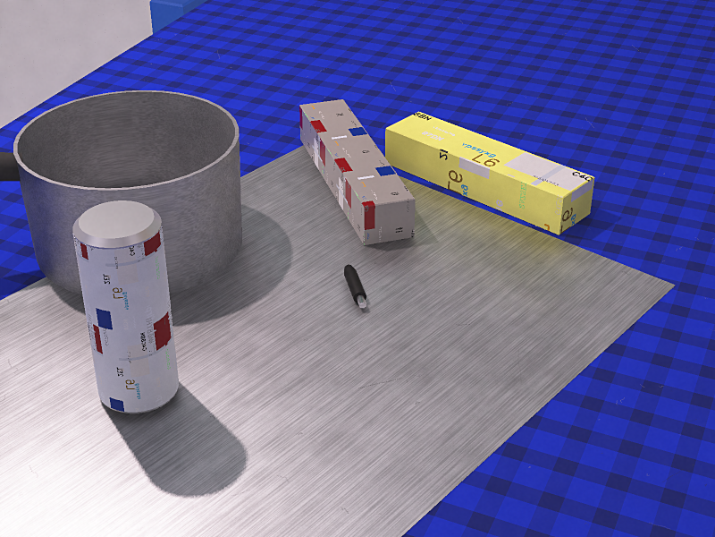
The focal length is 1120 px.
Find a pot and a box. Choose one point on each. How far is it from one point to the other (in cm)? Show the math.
Pot: pixel (132, 157), depth ≈ 95.7 cm
Box: pixel (357, 173), depth ≈ 93.2 cm
Offset in the image plane ≈ 19.2 cm
Depth offset = 95.7 - 93.2 = 2.5 cm
Distance = √(offset in the image plane² + depth offset²) = √(19.2² + 2.5²) = 19.4 cm
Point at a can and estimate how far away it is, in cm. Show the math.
Location: (127, 305)
Opposite edges: (113, 202), (140, 412)
Span in the image = √((140 - 113)² + (412 - 202)²) = 212 px
Real span ≈ 13.8 cm
Depth = focal length · real span / span in the image = 1120 · 13.8 / 212 = 72.9 cm
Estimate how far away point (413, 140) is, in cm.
98.9
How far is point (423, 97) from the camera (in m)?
1.148
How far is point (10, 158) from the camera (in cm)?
83.0
